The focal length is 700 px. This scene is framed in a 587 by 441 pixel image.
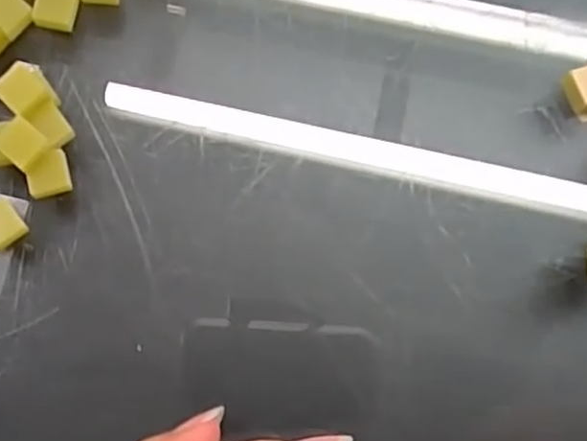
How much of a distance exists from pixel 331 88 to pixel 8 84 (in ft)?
2.634

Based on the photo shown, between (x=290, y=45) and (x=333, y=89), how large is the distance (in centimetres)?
8.2

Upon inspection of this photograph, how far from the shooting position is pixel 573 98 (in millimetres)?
190

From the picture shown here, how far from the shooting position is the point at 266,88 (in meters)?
0.951

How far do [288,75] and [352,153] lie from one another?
0.289m

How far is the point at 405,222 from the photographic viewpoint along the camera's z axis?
0.675m

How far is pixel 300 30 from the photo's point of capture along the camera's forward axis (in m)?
0.931

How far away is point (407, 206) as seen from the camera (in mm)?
675

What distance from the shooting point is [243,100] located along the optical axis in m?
0.951

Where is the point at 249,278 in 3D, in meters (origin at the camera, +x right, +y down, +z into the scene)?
(-0.044, 0.056, 0.679)

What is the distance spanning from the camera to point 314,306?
2.211 ft

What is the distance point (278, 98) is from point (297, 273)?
35.0 cm

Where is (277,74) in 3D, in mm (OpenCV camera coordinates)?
(-25, -197, 947)

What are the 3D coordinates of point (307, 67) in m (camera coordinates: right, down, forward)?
(0.016, -0.204, 0.945)

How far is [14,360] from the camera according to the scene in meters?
0.491

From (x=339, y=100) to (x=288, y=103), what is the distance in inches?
2.66

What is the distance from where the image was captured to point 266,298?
26.52 inches
